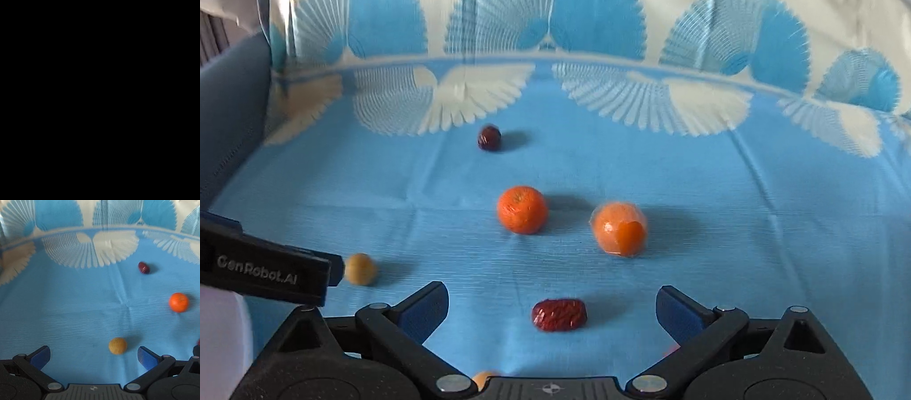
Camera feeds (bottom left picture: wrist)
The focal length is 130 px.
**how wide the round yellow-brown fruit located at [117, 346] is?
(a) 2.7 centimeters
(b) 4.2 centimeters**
(a) 2.7 centimeters

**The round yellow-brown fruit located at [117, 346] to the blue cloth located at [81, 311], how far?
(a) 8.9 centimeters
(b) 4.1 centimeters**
(a) 8.9 centimeters

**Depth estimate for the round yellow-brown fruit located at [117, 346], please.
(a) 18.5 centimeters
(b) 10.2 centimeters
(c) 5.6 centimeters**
(a) 18.5 centimeters

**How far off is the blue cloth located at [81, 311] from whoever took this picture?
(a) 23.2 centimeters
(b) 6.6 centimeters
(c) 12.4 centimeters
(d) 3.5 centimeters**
(a) 23.2 centimeters

